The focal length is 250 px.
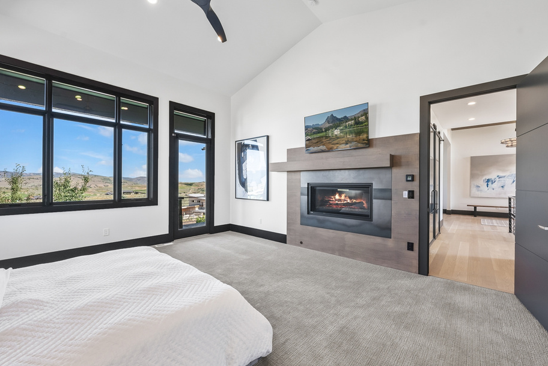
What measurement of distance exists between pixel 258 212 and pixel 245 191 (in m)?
0.60

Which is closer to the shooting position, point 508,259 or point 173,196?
point 508,259

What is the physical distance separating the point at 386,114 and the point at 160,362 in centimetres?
372

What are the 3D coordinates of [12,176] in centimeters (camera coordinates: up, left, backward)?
(8, 349, -339)

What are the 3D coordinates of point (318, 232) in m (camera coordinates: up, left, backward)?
(-0.87, -0.77, -4.29)

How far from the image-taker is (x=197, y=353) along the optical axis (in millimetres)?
1223

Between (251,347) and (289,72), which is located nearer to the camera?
(251,347)

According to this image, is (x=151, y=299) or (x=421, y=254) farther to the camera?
(x=421, y=254)

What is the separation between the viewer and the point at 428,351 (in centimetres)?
171

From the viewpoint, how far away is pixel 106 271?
172 centimetres

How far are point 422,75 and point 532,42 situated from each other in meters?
1.01

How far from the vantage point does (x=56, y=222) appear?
3.61 metres

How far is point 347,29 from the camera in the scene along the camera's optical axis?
3.98 metres

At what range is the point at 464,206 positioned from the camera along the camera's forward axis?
860cm

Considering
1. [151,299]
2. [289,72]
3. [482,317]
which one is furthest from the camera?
[289,72]

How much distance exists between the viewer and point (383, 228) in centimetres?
355

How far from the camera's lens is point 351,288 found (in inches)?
109

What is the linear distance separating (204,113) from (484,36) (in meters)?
4.66

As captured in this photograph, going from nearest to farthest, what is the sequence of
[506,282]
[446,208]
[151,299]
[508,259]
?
[151,299] → [506,282] → [508,259] → [446,208]

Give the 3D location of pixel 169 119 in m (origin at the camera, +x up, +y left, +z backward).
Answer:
(1.20, 2.00, -4.81)

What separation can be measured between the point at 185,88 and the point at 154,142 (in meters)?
1.33

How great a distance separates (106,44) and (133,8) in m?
0.86

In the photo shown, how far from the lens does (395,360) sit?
1631mm
